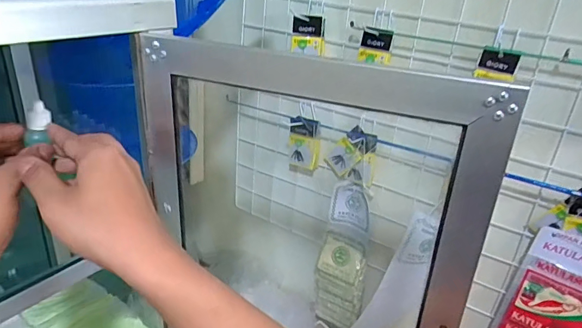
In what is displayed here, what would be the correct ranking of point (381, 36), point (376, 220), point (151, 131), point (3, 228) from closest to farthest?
point (3, 228)
point (151, 131)
point (381, 36)
point (376, 220)

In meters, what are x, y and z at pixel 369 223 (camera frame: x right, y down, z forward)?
(0.145, 0.110, 0.790)

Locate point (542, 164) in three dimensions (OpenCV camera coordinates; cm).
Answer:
(36.8, 0.1, 62.2)

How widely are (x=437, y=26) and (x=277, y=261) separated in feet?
1.88

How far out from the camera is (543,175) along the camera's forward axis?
62.8cm

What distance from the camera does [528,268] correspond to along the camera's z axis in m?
0.66

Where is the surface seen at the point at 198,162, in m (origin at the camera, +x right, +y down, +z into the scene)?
(-0.209, -0.004, 0.965)

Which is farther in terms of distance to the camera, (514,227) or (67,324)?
(514,227)

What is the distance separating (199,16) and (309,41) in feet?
0.75

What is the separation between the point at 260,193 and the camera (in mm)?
914

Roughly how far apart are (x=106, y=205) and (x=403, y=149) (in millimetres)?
526

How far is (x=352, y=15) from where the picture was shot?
690 millimetres

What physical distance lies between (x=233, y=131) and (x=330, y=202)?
10.21 inches

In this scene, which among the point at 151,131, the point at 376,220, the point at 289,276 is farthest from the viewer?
the point at 289,276

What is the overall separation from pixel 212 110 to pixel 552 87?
2.020 ft

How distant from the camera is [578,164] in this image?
59.9 cm

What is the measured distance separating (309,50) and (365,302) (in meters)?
0.50

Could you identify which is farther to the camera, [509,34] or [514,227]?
[514,227]

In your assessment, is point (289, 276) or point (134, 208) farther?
point (289, 276)

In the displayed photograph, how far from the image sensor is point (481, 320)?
2.455 feet

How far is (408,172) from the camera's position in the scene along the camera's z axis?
72.6 centimetres

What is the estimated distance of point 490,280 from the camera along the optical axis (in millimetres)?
706

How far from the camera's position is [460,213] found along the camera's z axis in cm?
30.2
